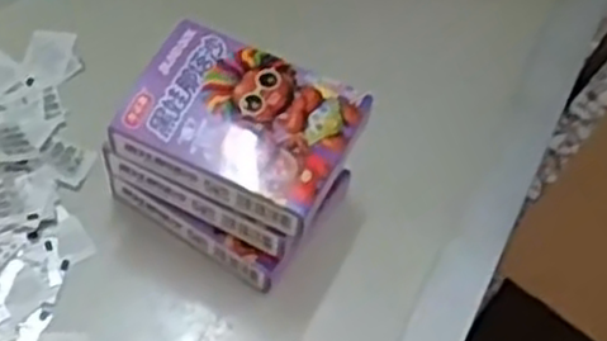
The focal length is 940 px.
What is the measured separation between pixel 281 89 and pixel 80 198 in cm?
11.6

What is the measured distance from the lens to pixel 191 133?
0.38m

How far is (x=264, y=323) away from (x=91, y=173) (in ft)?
0.37

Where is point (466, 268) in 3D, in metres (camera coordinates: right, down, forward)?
(0.073, 0.044, 0.432)

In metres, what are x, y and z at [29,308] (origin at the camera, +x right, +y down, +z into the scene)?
(-0.122, 0.062, 0.405)

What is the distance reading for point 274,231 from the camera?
15.17 inches

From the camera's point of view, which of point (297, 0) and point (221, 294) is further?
point (297, 0)

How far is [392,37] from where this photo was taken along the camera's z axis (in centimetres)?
55.8

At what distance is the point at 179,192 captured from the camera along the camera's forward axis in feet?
1.32

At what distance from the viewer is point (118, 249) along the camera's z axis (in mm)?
428

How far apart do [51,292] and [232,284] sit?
0.08m

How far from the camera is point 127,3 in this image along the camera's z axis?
0.53 m

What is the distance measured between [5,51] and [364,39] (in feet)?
0.68

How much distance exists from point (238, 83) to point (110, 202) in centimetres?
9.4

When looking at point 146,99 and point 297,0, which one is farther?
point 297,0

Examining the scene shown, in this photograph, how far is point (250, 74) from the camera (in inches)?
15.70

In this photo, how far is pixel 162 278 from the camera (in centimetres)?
42.0

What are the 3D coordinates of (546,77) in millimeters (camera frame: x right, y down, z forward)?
(122, -46, 498)

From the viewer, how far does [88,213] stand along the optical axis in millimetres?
436

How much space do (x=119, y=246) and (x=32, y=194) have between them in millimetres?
49
